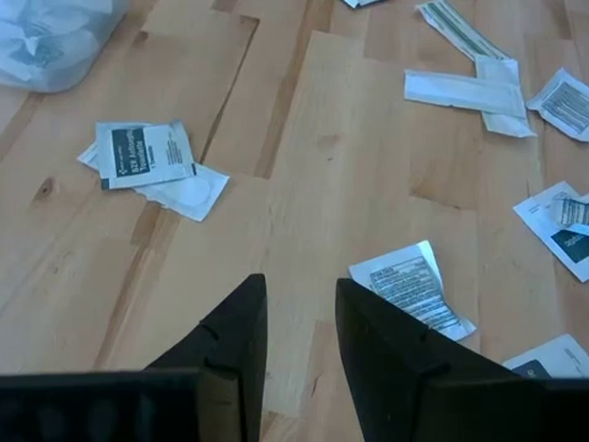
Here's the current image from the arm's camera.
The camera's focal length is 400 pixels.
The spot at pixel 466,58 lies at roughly 33.0 cm from the camera.
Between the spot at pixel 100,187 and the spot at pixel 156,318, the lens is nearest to the spot at pixel 156,318.
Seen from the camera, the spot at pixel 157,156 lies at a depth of 24.1 cm.
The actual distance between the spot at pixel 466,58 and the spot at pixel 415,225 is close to 17.2 cm.
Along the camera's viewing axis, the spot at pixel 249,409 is 7.1 cm out.
